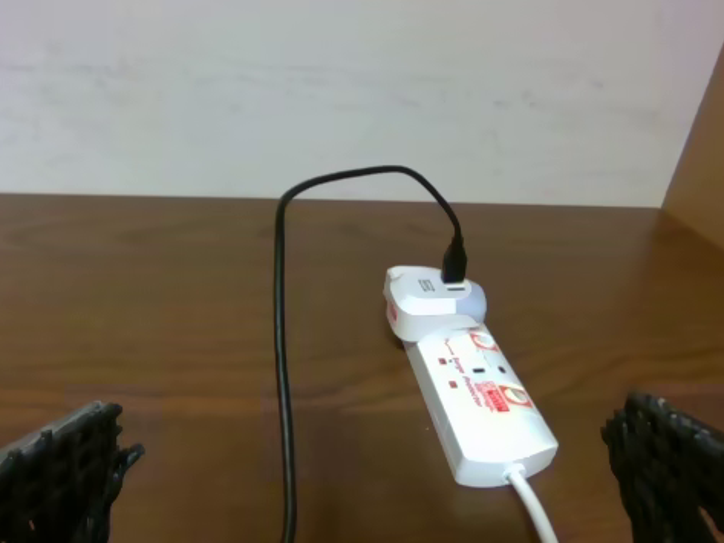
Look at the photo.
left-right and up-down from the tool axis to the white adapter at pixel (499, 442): right 8.2 centimeters and down 13.6 centimeters
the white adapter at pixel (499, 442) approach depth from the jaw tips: 14.2 centimeters
